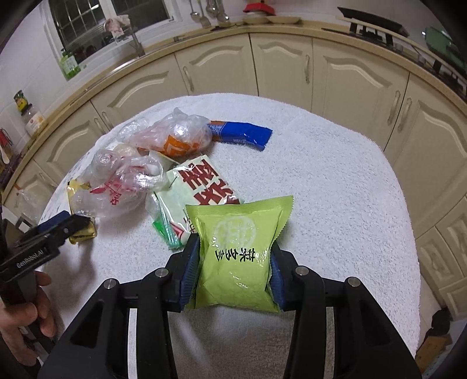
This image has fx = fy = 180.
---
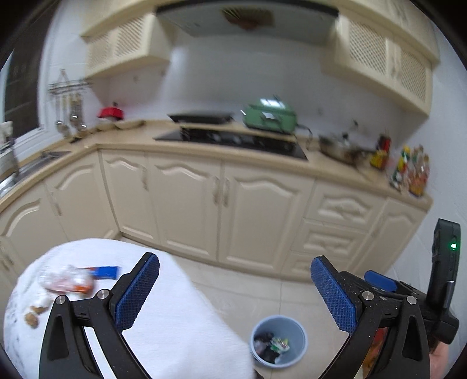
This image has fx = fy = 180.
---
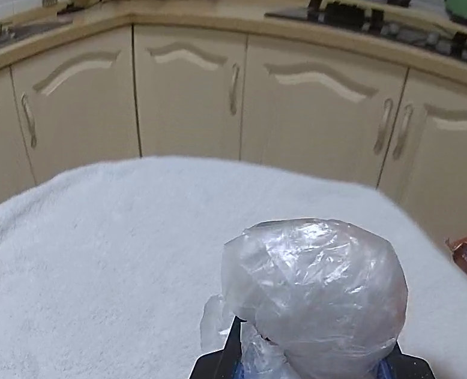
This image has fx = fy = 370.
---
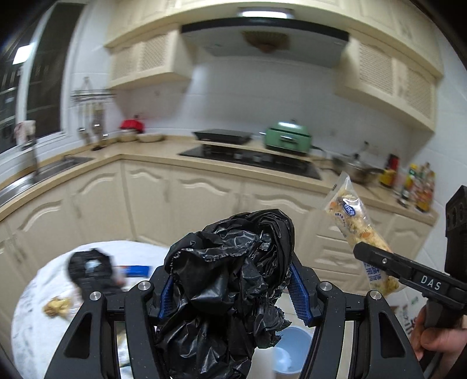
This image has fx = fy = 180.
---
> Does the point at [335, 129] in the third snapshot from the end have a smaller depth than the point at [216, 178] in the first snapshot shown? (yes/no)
no
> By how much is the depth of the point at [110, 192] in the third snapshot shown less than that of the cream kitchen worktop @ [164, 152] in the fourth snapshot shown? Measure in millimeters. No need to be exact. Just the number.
668
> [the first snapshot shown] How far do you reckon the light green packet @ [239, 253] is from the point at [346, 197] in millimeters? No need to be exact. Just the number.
94
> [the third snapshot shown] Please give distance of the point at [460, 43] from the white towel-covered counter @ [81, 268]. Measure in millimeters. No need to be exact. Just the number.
1027
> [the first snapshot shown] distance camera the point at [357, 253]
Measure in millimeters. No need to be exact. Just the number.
93
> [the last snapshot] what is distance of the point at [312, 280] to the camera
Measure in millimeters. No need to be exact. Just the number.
88
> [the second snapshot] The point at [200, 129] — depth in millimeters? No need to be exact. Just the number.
926
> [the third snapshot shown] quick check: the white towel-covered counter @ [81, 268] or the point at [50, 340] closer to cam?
point at [50, 340]
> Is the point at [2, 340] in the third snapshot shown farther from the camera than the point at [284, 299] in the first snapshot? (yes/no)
yes
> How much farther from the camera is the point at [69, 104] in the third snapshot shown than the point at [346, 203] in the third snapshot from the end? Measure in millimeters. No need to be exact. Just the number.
172
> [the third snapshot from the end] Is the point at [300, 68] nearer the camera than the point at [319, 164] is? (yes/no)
no
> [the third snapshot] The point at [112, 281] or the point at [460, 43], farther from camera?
point at [460, 43]
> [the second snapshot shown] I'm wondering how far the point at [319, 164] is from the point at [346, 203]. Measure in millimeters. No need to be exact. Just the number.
240
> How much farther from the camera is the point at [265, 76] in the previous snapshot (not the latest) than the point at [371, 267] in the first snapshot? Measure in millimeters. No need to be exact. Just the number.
905
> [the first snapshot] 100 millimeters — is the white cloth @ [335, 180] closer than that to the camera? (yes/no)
no
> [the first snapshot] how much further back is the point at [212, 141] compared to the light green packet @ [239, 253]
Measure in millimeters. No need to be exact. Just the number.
97
